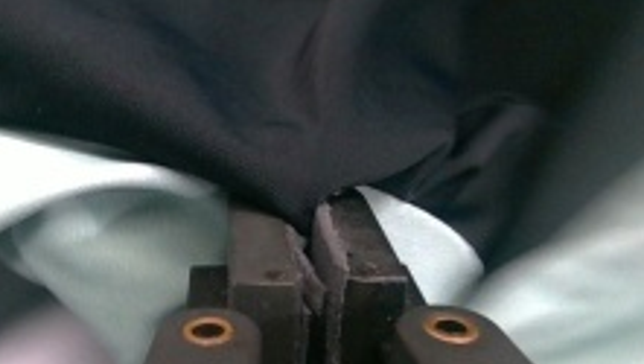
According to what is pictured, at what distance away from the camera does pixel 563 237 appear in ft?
0.466

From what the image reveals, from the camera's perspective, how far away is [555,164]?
0.147 m

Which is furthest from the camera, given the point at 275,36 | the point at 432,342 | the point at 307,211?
the point at 275,36

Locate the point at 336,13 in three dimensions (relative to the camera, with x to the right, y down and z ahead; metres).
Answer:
(0.002, -0.032, 0.125)

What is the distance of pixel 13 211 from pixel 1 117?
0.071ft

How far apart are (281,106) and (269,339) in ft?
0.165

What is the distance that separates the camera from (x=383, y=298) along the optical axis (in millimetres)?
83

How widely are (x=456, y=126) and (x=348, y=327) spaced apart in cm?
7.1

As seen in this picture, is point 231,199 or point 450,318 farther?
point 231,199

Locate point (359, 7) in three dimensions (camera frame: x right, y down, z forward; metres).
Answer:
(0.007, -0.033, 0.125)

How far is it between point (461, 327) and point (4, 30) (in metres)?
0.086

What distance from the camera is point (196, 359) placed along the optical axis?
6.7 centimetres

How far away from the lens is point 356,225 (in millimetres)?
96

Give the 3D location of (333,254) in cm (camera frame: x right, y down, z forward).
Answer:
(0.1, 1.0, 8.9)

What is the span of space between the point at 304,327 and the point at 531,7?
8.8cm

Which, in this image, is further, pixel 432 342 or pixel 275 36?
pixel 275 36

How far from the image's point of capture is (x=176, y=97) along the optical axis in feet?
0.347

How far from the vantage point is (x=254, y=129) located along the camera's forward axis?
11.1cm

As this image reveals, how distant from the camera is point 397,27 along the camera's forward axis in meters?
0.130

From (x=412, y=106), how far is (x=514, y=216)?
3.6cm

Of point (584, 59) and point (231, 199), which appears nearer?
point (231, 199)

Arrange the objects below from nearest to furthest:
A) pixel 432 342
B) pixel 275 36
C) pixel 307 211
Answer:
pixel 432 342 → pixel 307 211 → pixel 275 36

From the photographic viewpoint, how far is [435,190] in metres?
0.134
